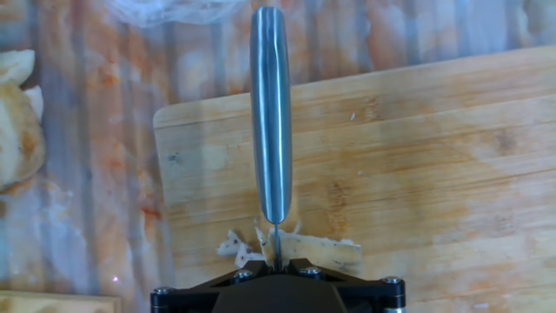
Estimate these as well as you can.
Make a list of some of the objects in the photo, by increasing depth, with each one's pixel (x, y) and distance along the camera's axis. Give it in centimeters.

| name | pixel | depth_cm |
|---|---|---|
| white food scrap | [345, 256] | 29.8 |
| wooden cutting board | [443, 175] | 29.9 |
| white food scrap | [245, 253] | 30.8 |
| white food scrap | [230, 247] | 30.9 |
| peeled potato piece | [22, 139] | 31.1 |
| peeled potato piece | [34, 94] | 32.3 |
| peeled potato piece | [16, 66] | 32.4 |

